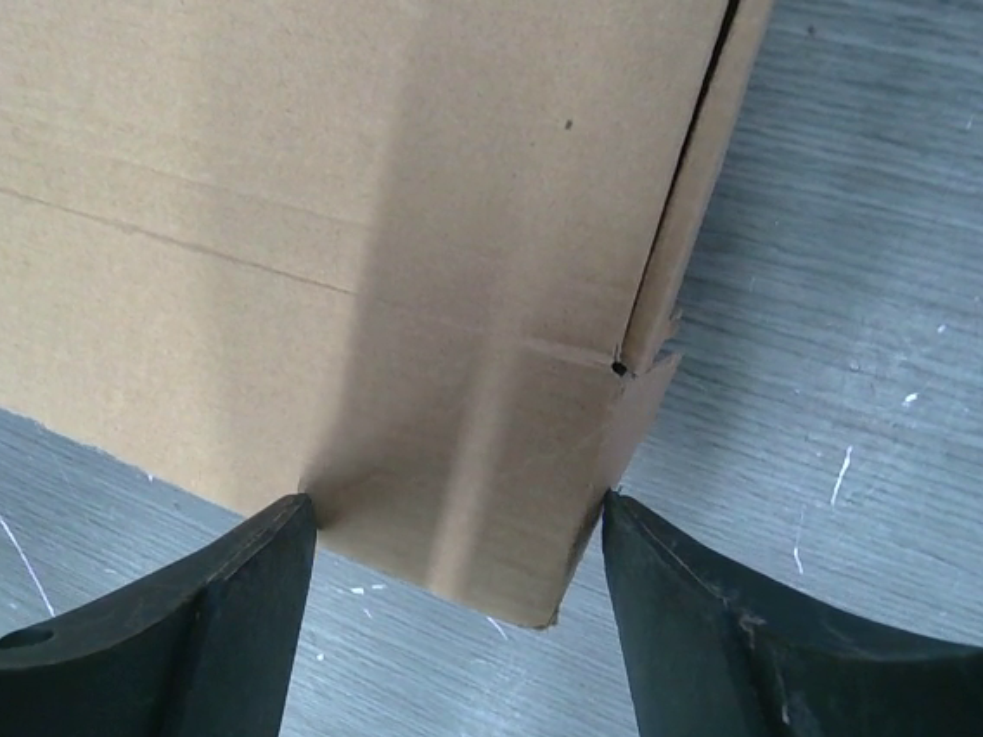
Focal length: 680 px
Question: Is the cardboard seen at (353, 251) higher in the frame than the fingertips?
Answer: Yes.

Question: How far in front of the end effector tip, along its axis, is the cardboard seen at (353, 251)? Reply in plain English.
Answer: Estimated 1.0 in.

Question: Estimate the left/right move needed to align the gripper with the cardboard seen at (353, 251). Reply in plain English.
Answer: Approximately 0.7 in to the left.

